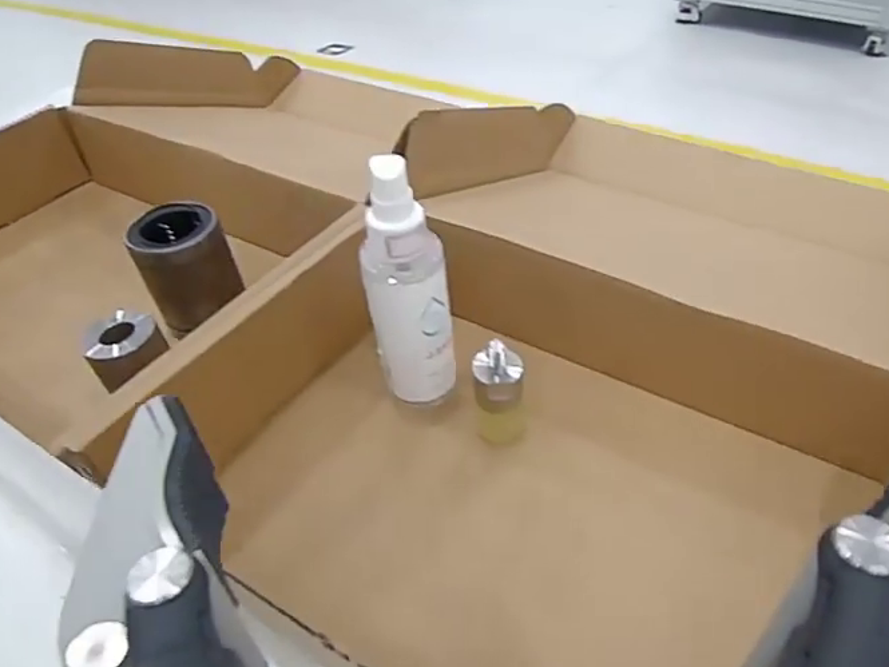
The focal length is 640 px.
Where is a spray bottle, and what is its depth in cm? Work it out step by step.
Location: (407, 316)
Edges: (363, 285), (445, 275)
Size in pixels = √((445 - 363)² + (285 - 275)²) = 83 px
True size ≈ 3.9 cm
Distance from the camera = focal length · true size / size in pixels = 640 · 3.9 / 83 = 30.1 cm
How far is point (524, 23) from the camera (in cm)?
284.7
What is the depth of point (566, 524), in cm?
30.9
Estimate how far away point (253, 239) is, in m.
0.465
